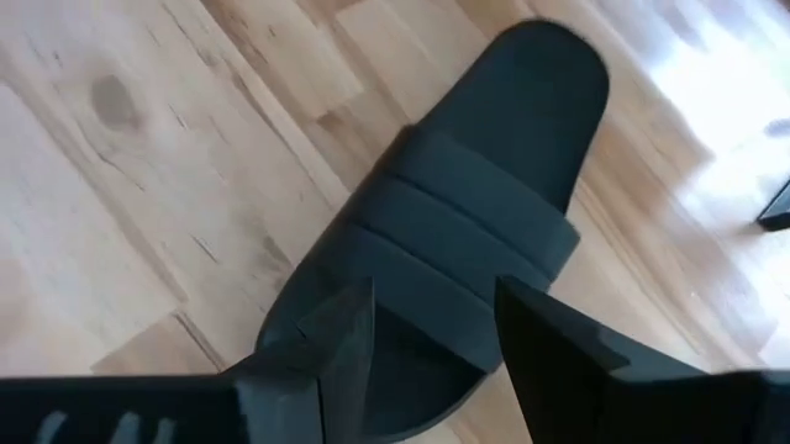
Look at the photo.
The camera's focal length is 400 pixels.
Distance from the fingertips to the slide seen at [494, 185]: 9 centimeters.
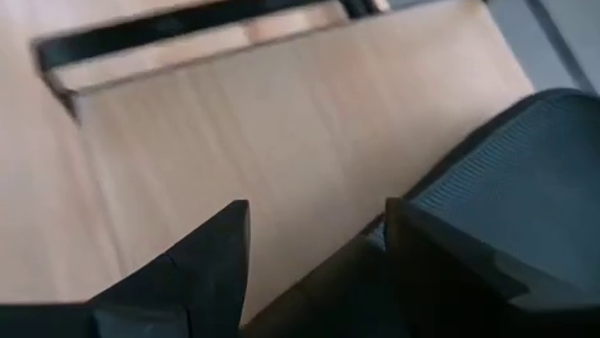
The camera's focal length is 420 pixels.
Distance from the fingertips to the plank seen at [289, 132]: 6 centimeters.
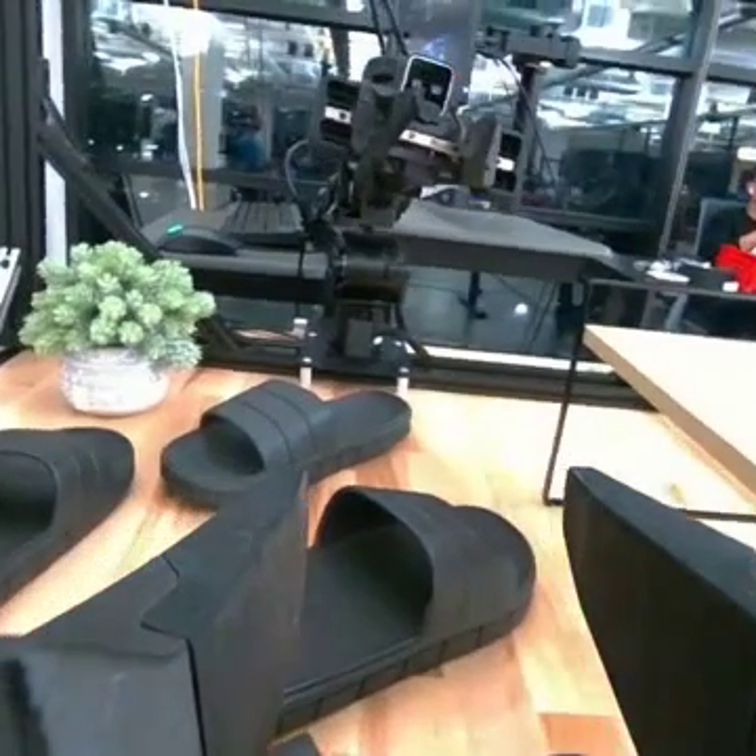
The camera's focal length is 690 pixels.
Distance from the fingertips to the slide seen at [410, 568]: 28 centimeters.
